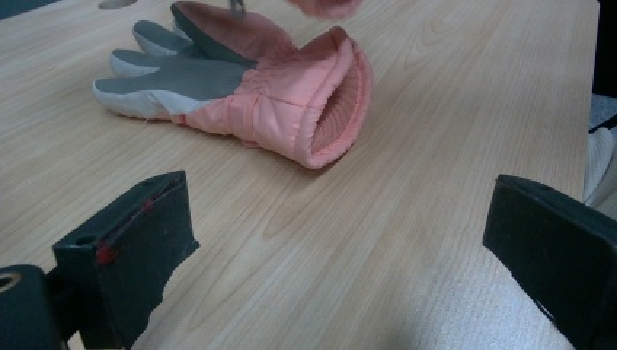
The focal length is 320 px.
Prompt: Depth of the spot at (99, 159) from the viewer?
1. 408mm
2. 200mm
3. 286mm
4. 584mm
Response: 2

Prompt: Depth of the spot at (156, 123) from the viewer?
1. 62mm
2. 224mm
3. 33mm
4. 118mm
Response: 2

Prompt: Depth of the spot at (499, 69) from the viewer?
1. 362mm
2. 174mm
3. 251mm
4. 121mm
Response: 3

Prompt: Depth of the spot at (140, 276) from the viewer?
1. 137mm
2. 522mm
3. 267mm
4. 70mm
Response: 4

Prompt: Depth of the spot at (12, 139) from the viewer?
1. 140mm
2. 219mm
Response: 2

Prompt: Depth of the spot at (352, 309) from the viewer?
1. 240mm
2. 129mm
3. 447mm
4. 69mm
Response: 2

